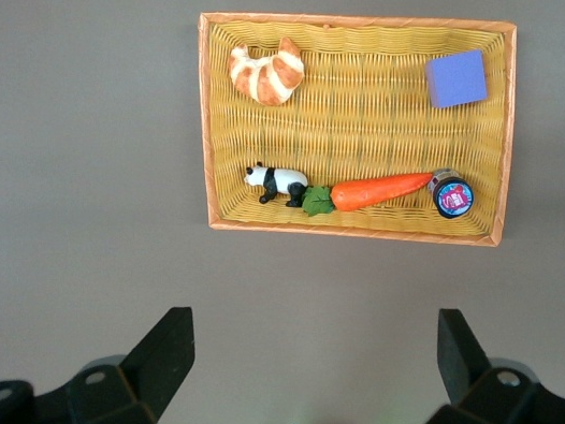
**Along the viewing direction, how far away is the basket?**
Approximately 23.2 in.

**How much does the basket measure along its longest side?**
Approximately 15.6 in.

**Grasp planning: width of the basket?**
Approximately 11.0 in.

